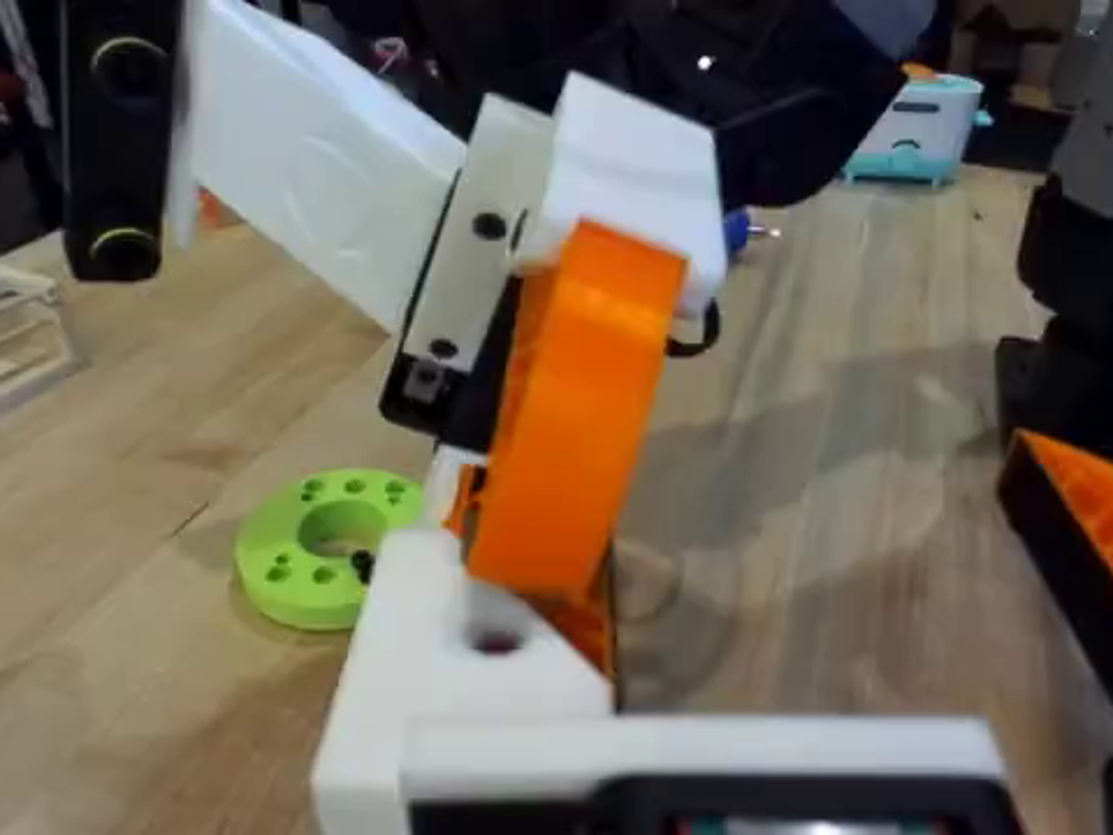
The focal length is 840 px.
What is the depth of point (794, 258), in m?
0.677
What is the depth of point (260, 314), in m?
0.564
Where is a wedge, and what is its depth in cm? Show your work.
Position in the image: (573, 418)
Endpoints: (538, 609), (607, 228)
Size in pixels = √((607 − 538)² + (609 − 228)²) = 387 px
True size ≈ 5.8 cm
Depth = focal length × true size ÷ size in pixels = 840 × 5.8 ÷ 387 = 12.6 cm
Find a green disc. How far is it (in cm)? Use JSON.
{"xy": [328, 546], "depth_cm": 39.3}
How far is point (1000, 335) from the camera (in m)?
0.591
